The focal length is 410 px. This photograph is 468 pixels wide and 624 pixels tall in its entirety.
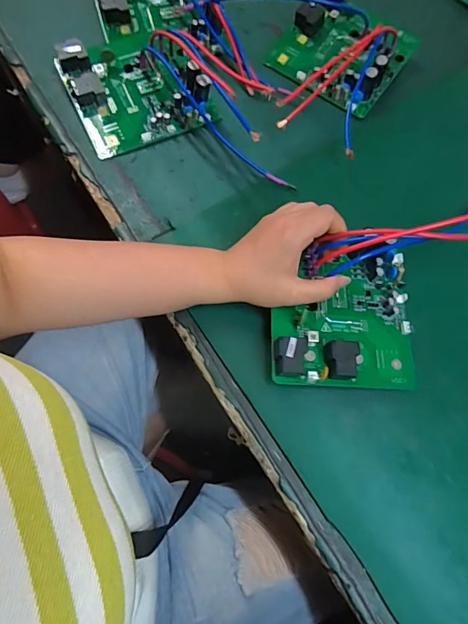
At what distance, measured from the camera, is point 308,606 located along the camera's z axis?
47.6 cm

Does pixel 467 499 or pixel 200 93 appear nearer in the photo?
pixel 467 499

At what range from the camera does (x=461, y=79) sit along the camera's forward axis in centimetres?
54.8

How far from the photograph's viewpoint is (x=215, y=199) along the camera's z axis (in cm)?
47.0

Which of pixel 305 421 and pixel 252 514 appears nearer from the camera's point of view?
pixel 305 421

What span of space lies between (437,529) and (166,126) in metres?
0.500

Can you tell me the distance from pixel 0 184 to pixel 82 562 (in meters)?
0.973

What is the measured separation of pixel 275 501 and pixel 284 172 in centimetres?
40.7

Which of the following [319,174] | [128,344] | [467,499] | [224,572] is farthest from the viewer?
[128,344]

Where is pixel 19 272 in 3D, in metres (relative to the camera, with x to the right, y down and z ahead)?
(-0.178, -0.032, 0.343)

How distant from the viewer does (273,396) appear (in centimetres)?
38.9

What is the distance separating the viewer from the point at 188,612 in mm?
425

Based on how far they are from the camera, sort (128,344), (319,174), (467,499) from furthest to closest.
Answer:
(128,344) > (319,174) > (467,499)

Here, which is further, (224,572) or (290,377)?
(224,572)

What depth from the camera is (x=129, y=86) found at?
49.9 centimetres

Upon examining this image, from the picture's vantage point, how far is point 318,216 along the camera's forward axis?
36.4 cm

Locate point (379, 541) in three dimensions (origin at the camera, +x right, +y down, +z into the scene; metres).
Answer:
(0.123, 0.195, 0.347)

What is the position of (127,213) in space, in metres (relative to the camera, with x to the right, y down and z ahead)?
(-0.118, -0.107, 0.458)

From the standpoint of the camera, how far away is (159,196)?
469mm

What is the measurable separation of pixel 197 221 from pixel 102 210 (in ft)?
0.354

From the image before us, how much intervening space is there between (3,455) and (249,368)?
0.742 ft

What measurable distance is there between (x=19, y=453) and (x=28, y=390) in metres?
0.042

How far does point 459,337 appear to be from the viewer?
422mm
